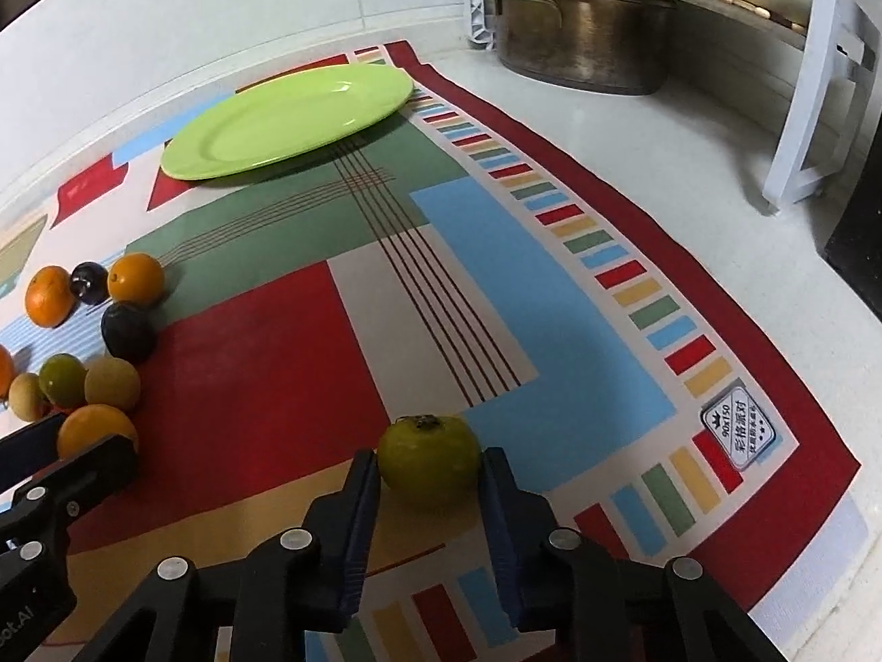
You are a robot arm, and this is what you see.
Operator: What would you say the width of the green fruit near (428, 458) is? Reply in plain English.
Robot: Something like 29 mm.
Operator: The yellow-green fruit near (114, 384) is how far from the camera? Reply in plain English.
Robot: Estimated at 136 mm.
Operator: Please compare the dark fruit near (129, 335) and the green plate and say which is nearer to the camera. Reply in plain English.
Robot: The nearer one is the dark fruit.
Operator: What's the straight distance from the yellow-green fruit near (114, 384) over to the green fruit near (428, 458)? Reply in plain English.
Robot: That's roughly 132 mm.
